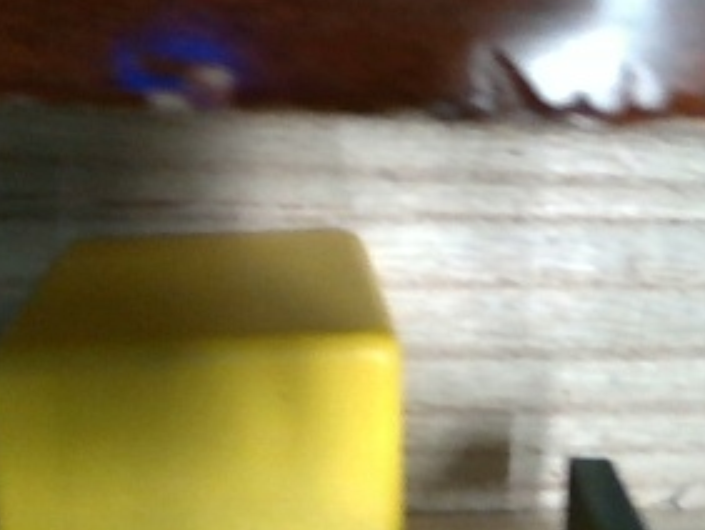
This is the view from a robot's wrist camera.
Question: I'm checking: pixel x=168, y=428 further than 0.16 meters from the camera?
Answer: No

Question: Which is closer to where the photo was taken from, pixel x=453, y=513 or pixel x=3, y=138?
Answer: Pixel x=3, y=138

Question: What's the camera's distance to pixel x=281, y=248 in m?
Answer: 0.146 meters

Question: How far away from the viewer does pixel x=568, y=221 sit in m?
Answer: 0.163 meters

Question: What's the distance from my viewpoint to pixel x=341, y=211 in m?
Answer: 0.159 meters

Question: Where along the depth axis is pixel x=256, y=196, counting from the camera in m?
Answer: 0.157 meters

